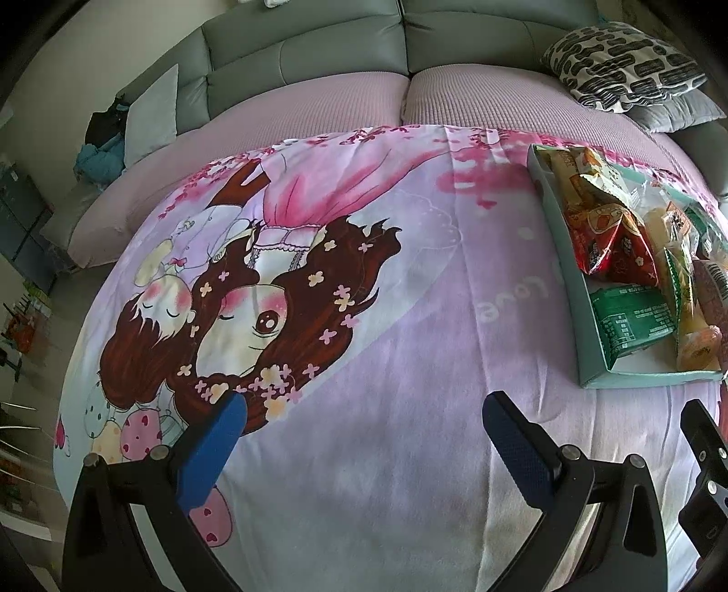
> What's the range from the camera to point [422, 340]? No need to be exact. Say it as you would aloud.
One hundred sixty-one millimetres.
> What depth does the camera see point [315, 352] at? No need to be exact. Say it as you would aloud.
One hundred seventy-two millimetres.
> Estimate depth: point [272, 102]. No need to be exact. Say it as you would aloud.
Five hundred sixty-one millimetres.
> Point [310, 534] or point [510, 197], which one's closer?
Point [310, 534].
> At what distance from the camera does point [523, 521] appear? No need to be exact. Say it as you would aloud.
Ninety-five millimetres.
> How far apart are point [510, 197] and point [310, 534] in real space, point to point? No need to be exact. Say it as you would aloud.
Two hundred eighty-six millimetres.
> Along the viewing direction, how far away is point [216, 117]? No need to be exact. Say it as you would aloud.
Six hundred seventy-nine millimetres.
